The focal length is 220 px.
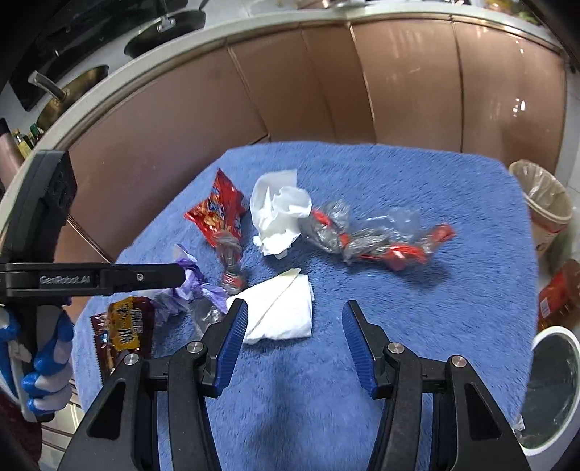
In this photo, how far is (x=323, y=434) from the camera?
108 mm

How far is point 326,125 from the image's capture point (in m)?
0.75

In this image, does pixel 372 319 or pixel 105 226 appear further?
pixel 105 226

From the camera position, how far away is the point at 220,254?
19.6 cm

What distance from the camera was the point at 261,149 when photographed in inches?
16.18

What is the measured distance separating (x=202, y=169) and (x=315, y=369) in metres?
0.55

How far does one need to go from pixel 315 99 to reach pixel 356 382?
2.683ft

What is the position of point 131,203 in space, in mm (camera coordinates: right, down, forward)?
(-394, -107, 430)

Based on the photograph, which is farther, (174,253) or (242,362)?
(174,253)

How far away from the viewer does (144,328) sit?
0.600ft

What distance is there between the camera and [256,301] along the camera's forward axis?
0.557ft

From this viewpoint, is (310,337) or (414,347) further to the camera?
(310,337)

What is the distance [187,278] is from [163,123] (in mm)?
446

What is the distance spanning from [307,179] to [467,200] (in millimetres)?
202

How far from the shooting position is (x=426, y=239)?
0.432 ft

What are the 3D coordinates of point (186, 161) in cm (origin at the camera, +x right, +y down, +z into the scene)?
(-27.3, -21.7, 48.8)

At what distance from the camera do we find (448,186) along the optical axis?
0.20 metres
